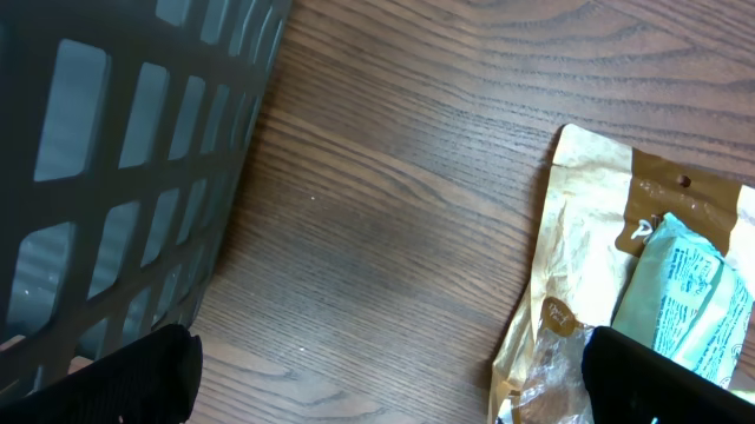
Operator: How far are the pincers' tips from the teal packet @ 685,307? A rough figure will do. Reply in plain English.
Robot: That's about 7 in.
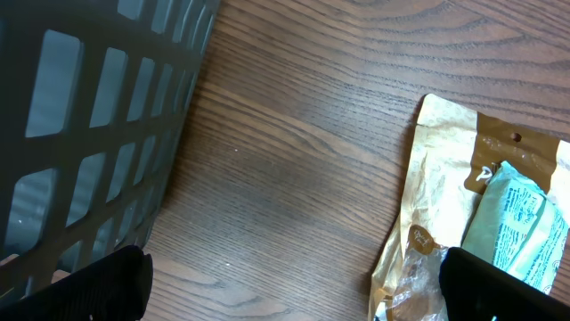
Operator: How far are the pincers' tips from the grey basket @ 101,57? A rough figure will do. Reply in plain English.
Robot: That's about 4 in.
